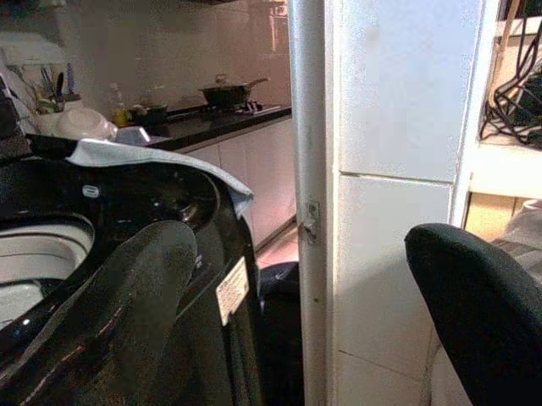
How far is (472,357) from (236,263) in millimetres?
353

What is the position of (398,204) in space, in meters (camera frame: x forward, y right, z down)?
(0.441, 0.158, 0.003)

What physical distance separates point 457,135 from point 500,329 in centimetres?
36.5

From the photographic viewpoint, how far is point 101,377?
0.060 m

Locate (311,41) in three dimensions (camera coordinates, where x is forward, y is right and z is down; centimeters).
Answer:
(37.9, 4.0, -17.8)

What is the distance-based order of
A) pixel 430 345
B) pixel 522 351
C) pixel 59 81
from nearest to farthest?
pixel 522 351 < pixel 430 345 < pixel 59 81

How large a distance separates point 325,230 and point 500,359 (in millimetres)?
420

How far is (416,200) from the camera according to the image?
0.428 meters

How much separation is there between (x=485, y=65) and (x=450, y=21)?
0.197 feet

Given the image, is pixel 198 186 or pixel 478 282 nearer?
pixel 478 282

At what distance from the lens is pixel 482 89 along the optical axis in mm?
366

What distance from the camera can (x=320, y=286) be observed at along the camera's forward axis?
1.766 feet

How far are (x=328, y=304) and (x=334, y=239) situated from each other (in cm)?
12.0

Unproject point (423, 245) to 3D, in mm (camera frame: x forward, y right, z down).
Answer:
(94, 40, 12)

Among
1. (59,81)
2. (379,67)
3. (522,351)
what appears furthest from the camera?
(59,81)

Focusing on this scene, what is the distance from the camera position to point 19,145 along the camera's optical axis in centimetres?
58.7

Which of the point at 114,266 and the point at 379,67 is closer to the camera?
the point at 114,266

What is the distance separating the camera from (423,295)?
0.314ft

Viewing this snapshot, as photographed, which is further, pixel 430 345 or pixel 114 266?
pixel 430 345

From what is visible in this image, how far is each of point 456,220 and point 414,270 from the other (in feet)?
1.188

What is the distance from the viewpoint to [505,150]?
27.21 inches

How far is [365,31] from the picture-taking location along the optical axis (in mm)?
358

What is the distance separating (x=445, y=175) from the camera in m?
0.401
